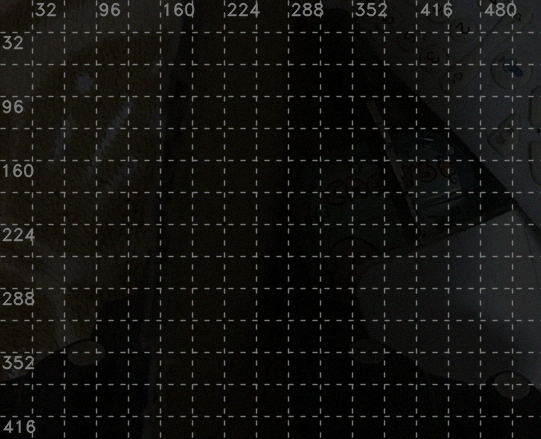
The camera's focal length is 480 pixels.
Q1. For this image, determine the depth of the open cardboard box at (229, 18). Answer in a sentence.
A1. From where the picture was taken, the open cardboard box at (229, 18) is about 0.056 m away.

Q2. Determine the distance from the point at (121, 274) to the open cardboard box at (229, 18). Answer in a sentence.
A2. A string stretched from the point at (121, 274) to the open cardboard box at (229, 18) would measure 0.120 m.

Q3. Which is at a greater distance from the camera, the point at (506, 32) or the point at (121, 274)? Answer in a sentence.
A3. Depth comparison of the point at (506, 32) and the point at (121, 274): the farther is the point at (121, 274).

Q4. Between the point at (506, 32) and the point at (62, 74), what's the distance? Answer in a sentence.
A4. The point at (62, 74) lies at a distance from the point at (506, 32) of about 0.156 m.

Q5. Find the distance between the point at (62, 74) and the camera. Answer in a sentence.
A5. The estimated depth of the point at (62, 74) from the camera is 0.170 m.

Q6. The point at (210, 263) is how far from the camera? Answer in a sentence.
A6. The distance between the lens and the point at (210, 263) is 0.062 m.

